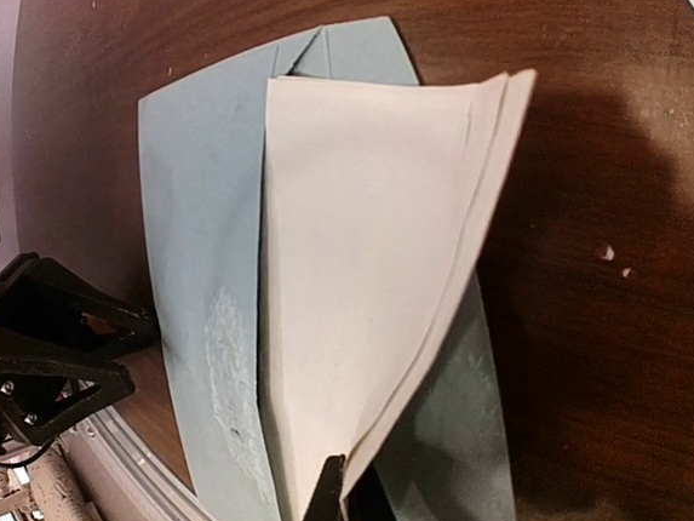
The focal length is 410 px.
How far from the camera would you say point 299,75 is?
102mm

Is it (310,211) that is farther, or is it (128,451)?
(128,451)

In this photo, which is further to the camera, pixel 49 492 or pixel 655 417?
pixel 49 492

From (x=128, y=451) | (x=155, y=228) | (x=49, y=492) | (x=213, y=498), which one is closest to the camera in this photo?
(x=155, y=228)

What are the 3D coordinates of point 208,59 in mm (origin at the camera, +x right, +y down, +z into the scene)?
(-47, -69, 124)

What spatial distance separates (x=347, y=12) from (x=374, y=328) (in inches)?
3.11

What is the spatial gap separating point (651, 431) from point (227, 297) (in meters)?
0.130

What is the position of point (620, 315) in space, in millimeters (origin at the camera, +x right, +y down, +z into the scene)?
(53, 11, 68)

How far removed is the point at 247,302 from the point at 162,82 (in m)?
0.096

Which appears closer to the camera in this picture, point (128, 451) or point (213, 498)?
point (213, 498)

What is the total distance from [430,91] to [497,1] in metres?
0.025

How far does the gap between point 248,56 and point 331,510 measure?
12.1cm

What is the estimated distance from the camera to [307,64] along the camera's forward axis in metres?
0.100

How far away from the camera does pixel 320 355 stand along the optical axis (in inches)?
4.41

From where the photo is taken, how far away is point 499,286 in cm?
8.2

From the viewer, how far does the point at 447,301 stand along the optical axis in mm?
85

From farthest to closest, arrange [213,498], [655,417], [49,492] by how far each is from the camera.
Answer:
[49,492], [213,498], [655,417]

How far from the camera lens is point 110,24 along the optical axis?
0.169 meters

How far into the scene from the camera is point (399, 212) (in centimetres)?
8.9

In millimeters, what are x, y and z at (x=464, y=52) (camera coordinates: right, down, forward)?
(25, -43, 76)

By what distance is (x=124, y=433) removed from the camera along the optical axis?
0.877 feet

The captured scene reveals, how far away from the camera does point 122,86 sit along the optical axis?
16.7 centimetres

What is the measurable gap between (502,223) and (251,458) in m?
0.131
